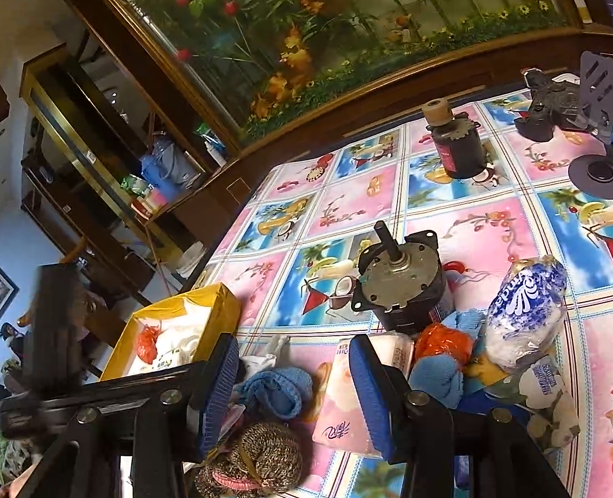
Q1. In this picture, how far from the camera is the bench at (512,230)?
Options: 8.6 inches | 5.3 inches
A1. 8.6 inches

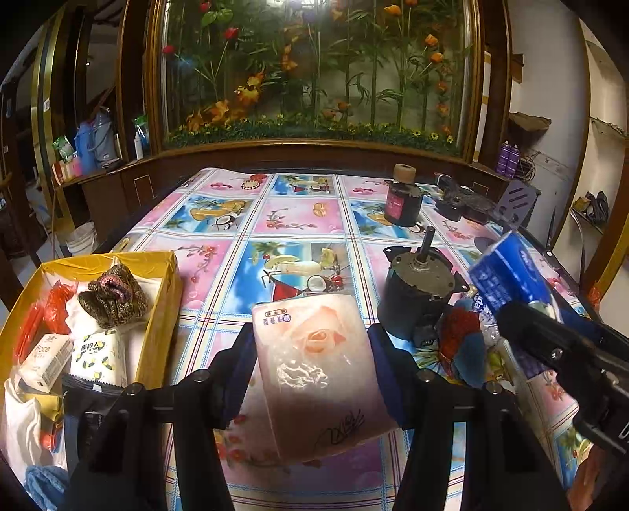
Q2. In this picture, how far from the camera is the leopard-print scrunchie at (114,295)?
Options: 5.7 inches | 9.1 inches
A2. 5.7 inches

